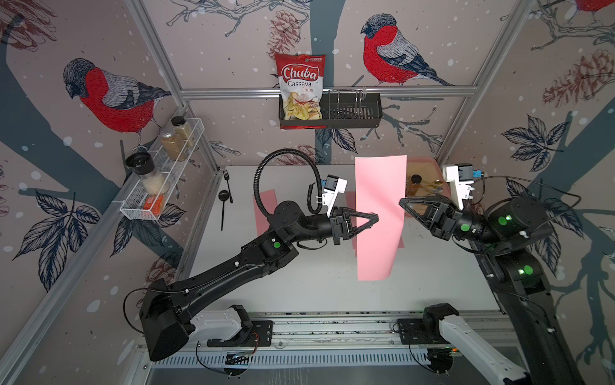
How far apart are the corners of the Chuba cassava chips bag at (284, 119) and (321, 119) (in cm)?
14.4
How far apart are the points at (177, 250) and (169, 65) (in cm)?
71.5
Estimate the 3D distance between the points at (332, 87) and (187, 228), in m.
0.88
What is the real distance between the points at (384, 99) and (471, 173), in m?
0.68
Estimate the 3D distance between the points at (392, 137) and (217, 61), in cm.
85.3
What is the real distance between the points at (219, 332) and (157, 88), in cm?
83.2
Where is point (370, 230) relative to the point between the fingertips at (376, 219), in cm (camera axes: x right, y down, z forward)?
-1.3, 2.6, 0.4
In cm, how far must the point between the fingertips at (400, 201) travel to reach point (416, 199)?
3.1
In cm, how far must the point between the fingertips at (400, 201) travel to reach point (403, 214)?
3.3
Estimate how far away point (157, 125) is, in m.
0.85
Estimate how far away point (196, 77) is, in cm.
91.2
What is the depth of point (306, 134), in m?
1.16
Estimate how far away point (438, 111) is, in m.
1.07
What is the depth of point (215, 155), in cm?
122.6
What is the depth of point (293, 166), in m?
1.25
